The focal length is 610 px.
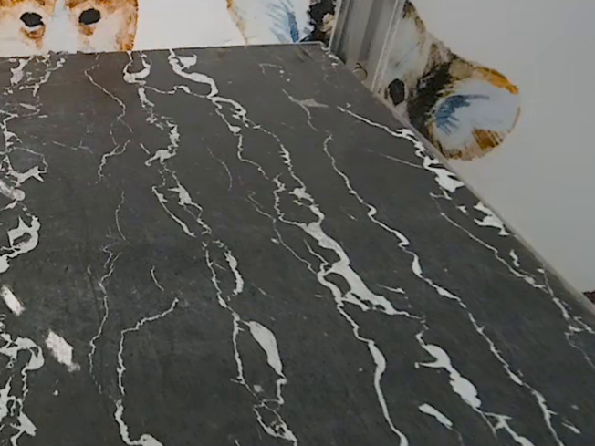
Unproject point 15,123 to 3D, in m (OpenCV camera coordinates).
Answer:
(-0.175, -0.059, 0.356)

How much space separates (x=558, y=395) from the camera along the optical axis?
296mm

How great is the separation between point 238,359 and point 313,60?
0.292 m

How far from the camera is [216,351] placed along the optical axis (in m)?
0.266

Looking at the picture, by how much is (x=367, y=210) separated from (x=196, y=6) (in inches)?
9.57

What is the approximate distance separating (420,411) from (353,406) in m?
0.025

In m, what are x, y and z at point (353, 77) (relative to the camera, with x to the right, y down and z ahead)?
(0.035, -0.100, 0.486)

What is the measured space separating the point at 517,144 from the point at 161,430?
309mm

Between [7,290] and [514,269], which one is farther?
[514,269]

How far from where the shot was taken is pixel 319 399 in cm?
26.2

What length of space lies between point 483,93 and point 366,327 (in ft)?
0.770

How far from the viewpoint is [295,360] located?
0.898ft

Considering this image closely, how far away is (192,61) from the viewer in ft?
1.539

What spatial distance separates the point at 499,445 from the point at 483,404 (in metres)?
0.017

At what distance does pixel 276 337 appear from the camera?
0.919 feet

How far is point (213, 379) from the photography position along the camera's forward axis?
0.835 ft

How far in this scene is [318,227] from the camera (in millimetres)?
342

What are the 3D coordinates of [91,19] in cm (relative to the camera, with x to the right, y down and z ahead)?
(-16.2, -15.4, 46.9)

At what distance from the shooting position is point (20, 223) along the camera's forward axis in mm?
292
